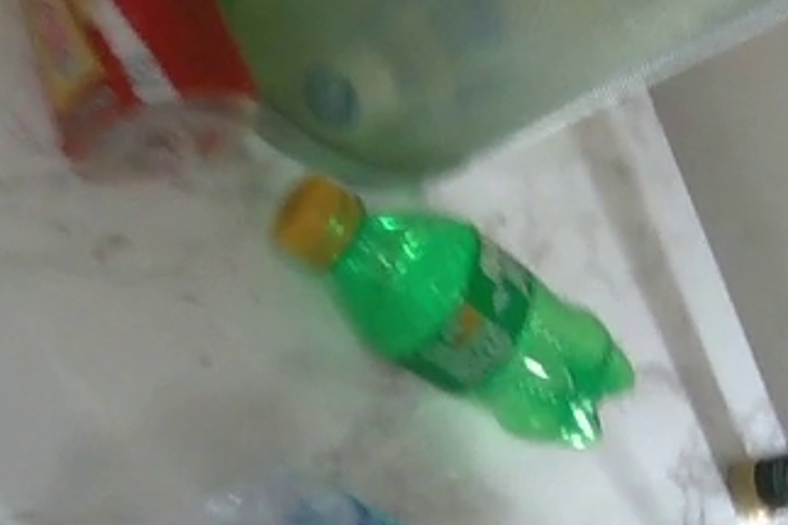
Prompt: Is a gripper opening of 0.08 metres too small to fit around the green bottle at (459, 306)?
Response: no

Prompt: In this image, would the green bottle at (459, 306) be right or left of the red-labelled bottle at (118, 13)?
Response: right

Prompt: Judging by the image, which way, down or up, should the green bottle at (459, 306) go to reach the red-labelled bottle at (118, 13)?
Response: up

